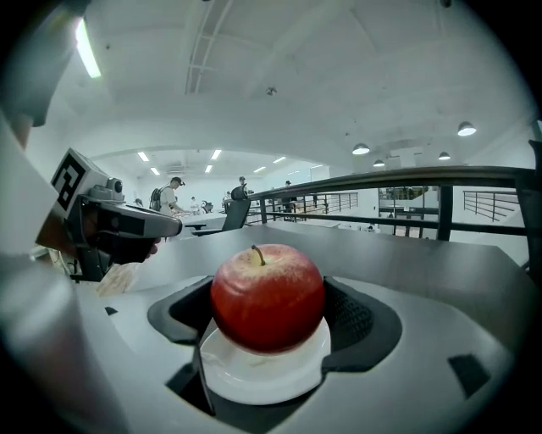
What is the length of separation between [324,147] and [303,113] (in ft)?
5.129

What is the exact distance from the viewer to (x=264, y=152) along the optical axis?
3189 mm

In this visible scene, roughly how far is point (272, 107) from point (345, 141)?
3045 millimetres

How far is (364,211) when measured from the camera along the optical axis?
6.007 metres

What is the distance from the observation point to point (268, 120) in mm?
2941

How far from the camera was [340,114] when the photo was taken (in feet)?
9.513

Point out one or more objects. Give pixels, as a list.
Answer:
- small white glazed plate [255, 377]

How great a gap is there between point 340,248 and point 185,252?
0.587 meters

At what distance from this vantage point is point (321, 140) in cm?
397.7

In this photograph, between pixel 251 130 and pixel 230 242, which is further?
pixel 251 130

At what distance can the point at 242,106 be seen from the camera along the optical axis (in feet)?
8.232

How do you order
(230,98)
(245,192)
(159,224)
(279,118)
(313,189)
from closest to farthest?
(159,224)
(313,189)
(245,192)
(230,98)
(279,118)

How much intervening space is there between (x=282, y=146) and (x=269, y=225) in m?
3.291

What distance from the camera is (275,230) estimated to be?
28.29 inches

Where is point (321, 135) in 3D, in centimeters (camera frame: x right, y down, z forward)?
(179.7, -280.8, 389.7)

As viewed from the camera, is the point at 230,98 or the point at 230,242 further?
the point at 230,98

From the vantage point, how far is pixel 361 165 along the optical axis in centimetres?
509.2

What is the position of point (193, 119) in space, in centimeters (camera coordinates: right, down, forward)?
(-163.1, -204.0, 209.6)
